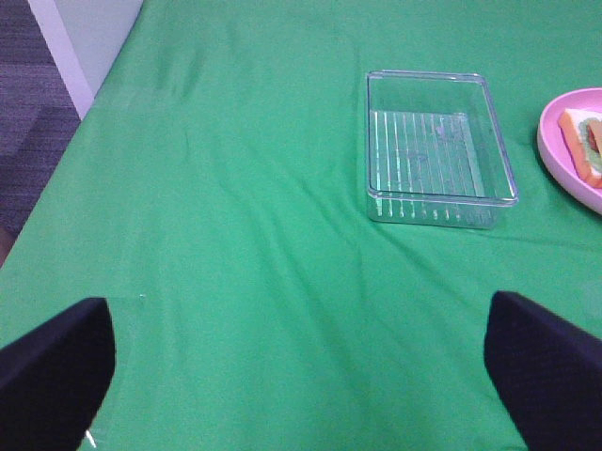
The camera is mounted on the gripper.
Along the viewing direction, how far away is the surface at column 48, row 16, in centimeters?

About 49 centimeters

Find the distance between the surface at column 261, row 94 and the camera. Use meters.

About 0.58 meters

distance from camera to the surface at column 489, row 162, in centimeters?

About 48 centimeters

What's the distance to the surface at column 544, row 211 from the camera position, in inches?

About 18 inches

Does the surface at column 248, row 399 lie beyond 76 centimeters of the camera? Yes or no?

No

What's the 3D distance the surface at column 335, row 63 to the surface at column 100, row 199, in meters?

About 0.35 meters

